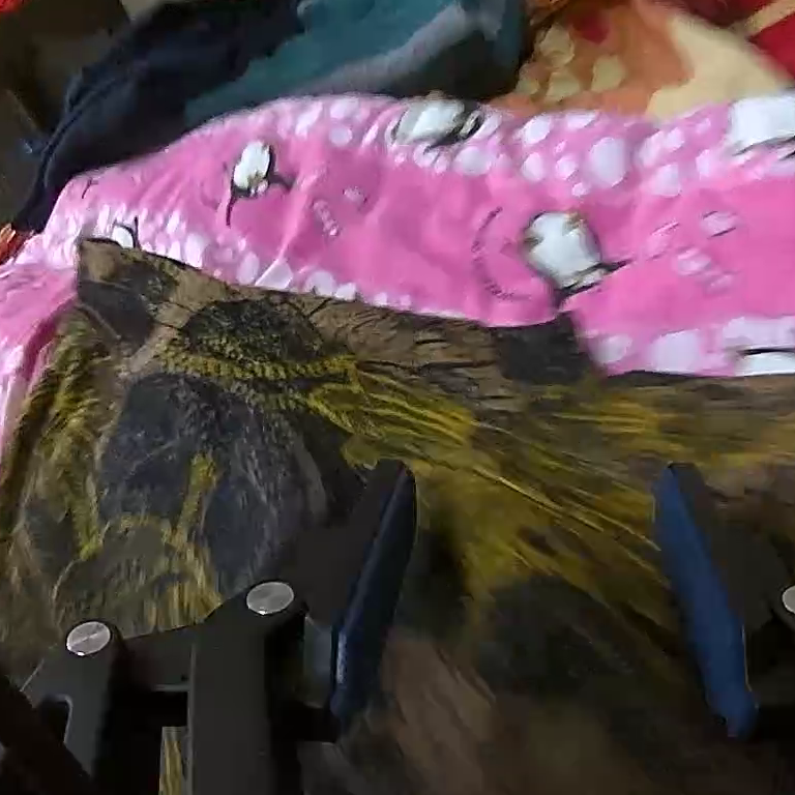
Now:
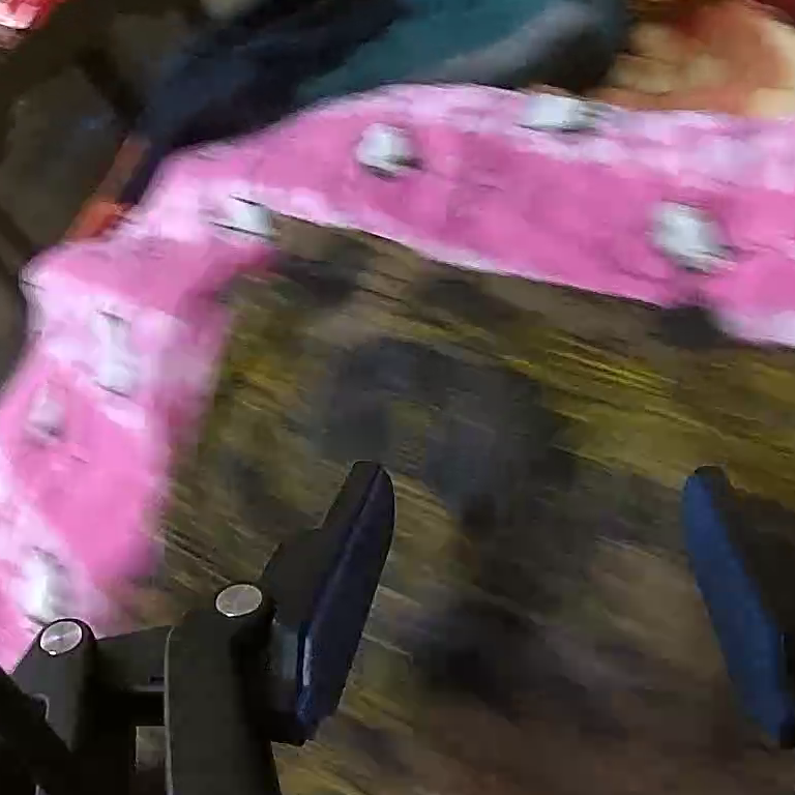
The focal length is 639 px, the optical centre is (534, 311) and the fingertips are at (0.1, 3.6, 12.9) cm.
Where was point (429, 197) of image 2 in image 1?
[291, 215]
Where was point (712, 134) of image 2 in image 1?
[600, 136]
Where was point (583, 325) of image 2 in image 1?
[408, 359]
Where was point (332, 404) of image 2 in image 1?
[130, 448]
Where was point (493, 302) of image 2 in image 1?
[304, 334]
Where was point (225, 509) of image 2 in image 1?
[32, 566]
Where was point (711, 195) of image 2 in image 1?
[594, 203]
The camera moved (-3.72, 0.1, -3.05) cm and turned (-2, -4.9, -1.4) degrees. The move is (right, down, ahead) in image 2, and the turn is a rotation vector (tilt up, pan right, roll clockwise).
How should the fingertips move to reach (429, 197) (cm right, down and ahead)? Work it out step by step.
In image 1: (291, 215)
Lens distortion: too large to triangulate
Depth ≈ 34.8 cm
Right of the camera ≈ -5.8 cm
Down from the camera ≈ -6.4 cm
From the fingertips = (right, down, depth) − fingertips = (-5.8, -6.4, 34.8) − (0.1, 3.6, 12.9) = (-5.9, -10.0, 21.9) cm
Between the fingers? no
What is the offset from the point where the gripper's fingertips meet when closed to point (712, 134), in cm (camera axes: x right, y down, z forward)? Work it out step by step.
In image 1: (600, 136)
Lens distortion: too large to triangulate
Depth ≈ 31.9 cm
Right of the camera ≈ 9.4 cm
Down from the camera ≈ -9.4 cm
From the fingertips = (right, down, depth) − fingertips = (9.4, -9.4, 31.9) − (0.1, 3.6, 12.9) = (9.3, -13.0, 19.0) cm
Between the fingers? no
